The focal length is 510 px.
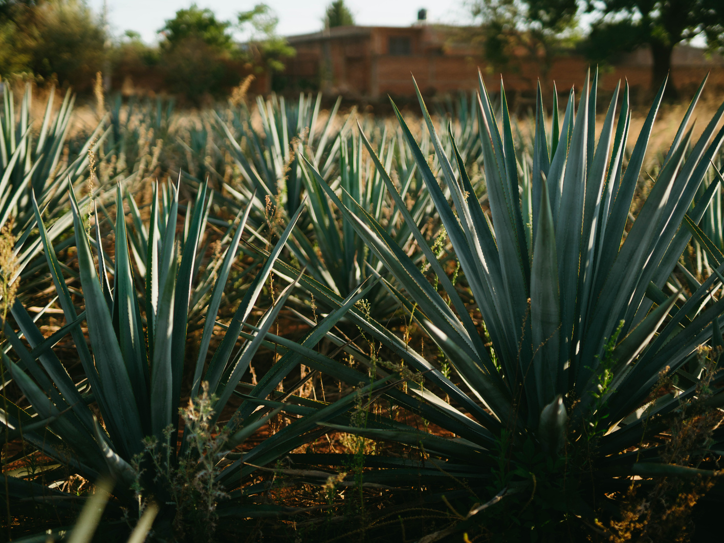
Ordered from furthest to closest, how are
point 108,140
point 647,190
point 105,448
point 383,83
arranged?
1. point 383,83
2. point 108,140
3. point 647,190
4. point 105,448

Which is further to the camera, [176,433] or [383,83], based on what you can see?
[383,83]

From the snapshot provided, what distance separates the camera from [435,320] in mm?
1231

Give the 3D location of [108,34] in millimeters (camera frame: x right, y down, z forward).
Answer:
(-11696, -10918, 23407)

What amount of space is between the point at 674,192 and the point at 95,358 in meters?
1.35

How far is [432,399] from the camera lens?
1.28m

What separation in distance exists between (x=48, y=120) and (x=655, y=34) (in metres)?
20.4

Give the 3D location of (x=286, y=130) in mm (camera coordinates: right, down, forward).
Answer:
(-493, -922, 3346)

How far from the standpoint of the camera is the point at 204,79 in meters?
23.1

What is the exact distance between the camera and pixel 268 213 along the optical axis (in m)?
1.60

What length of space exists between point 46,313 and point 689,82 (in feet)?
77.8

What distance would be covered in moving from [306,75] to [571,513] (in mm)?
32039

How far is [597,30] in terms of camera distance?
19.3 meters

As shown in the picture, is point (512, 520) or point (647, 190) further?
point (647, 190)

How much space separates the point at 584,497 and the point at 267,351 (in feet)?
5.32

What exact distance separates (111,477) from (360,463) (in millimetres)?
530

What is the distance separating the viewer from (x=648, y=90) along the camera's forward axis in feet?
57.1

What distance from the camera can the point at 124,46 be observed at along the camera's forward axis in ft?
82.1

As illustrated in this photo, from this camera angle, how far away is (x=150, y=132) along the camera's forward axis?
494cm

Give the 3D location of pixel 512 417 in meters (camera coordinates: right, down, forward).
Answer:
(0.34, 0.33, 1.15)

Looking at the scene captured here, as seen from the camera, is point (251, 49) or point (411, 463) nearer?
point (411, 463)

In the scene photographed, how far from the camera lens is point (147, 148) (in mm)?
3717

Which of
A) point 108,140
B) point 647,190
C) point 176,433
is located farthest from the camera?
point 108,140
